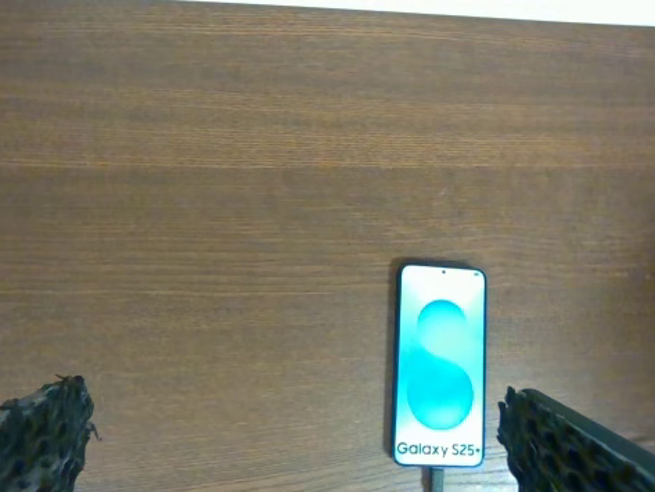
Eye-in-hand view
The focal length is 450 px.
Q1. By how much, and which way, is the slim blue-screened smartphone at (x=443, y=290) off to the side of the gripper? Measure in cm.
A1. Roughly 11.5 centimetres to the right.

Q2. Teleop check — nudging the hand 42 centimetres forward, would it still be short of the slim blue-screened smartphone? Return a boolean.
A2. false

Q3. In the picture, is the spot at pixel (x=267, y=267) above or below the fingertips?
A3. In the picture, the spot at pixel (x=267, y=267) is above the fingertips.

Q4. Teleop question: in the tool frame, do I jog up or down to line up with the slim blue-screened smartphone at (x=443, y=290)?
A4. The gripper should go down.

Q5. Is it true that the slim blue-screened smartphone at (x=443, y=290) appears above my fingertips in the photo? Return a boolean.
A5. True.

